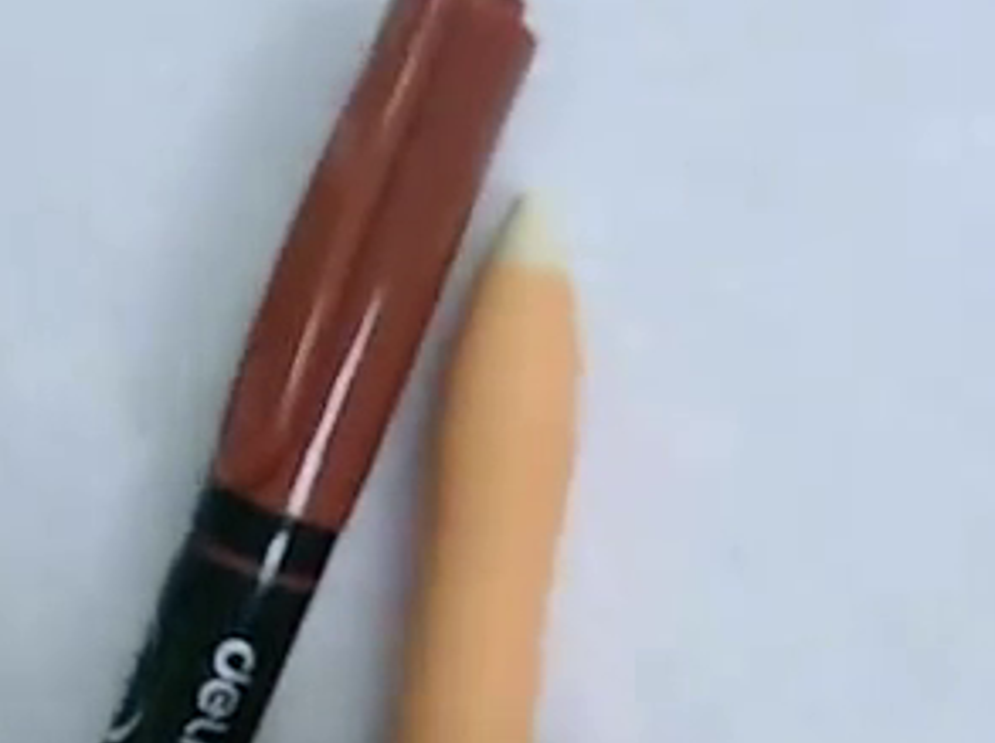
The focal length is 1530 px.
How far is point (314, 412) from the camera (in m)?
0.13
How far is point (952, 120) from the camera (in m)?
0.14
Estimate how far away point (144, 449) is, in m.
0.14
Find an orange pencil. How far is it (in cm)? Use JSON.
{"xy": [477, 564], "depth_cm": 14.0}
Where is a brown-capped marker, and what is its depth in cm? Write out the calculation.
Location: (310, 429)
Endpoints: (225, 418), (367, 474)
Span in pixels = √((367 − 225)² + (474 − 418)²) = 153 px
Actual span ≈ 1.4 cm
Depth = focal length × actual span ÷ span in pixels = 1530 × 1.4 ÷ 153 = 14.0 cm
